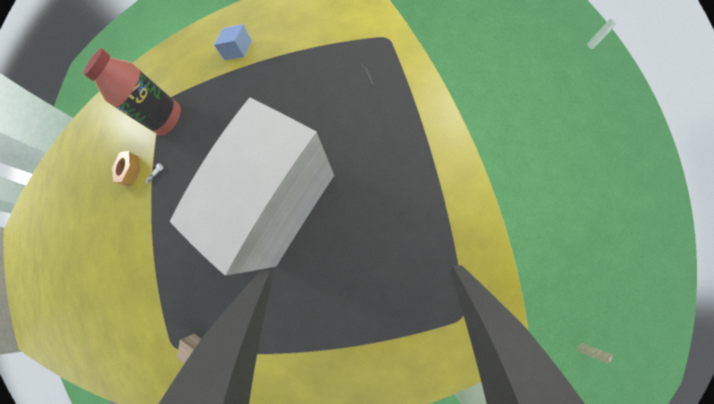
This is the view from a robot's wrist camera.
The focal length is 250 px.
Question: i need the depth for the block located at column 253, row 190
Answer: 0.124 meters.

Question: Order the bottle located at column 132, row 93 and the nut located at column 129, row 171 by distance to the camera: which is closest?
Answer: The bottle.

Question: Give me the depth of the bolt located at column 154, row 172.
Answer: 0.213 meters.

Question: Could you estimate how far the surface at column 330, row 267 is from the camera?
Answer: 0.197 meters.

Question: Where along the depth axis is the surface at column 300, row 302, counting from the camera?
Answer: 0.192 meters.

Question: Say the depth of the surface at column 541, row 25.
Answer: 1.406 meters.

